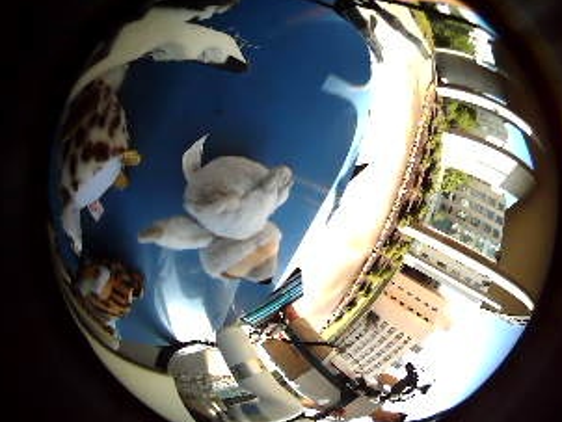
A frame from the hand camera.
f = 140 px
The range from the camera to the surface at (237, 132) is 5.2 inches.
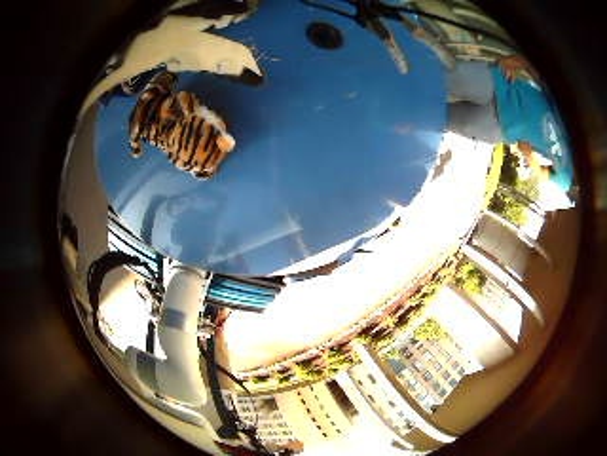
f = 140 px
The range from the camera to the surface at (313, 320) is 96.7 inches.
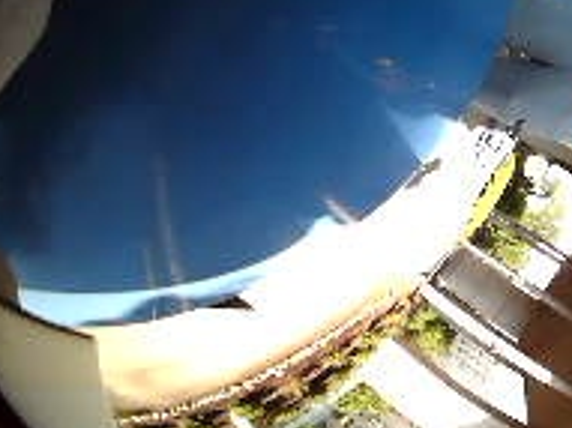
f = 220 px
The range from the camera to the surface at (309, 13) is 3.7 inches.
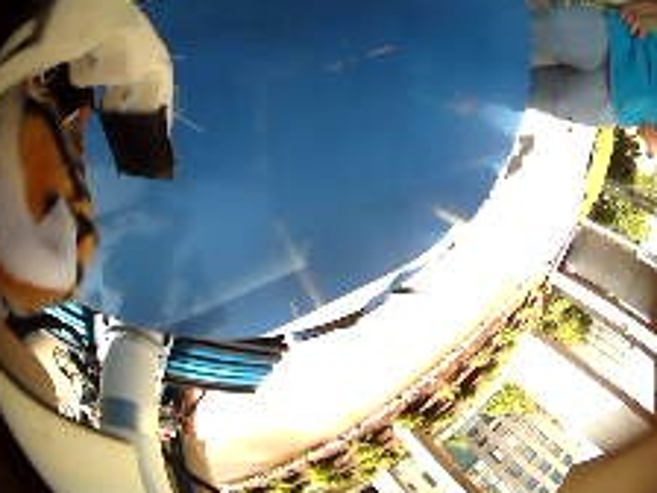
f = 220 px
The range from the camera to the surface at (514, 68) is 11.1 inches.
